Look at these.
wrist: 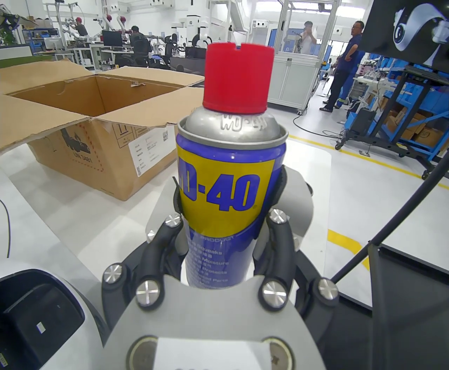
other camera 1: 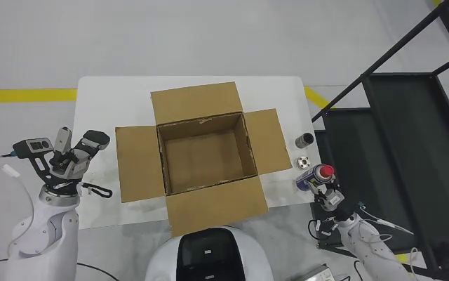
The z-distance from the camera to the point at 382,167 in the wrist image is 1776 mm.
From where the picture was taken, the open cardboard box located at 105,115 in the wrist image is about 220 mm away.
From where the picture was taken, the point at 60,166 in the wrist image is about 351 mm away.
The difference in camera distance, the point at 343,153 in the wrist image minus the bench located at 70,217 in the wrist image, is 1686 mm.
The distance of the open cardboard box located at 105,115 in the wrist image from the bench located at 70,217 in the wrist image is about 193 mm.
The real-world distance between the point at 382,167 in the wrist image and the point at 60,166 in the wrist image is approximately 2664 mm.
